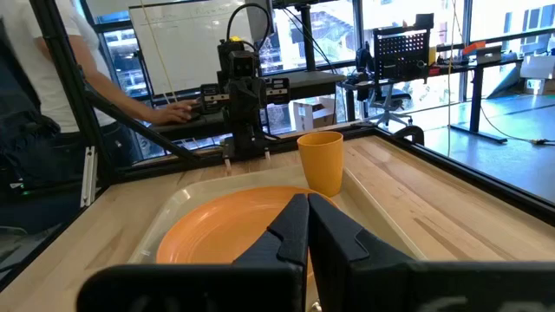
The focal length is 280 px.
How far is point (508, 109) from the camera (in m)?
3.589
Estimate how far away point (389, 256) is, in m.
0.061
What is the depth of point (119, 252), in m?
0.435
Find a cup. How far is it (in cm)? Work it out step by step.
Location: (328, 167)
Opposite edges: (303, 164), (342, 164)
Span in the image = 342 - 303 = 39 px
True span ≈ 6.9 cm
Depth = focal length * true span / span in the image = 280 * 6.9 / 39 = 49.5 cm
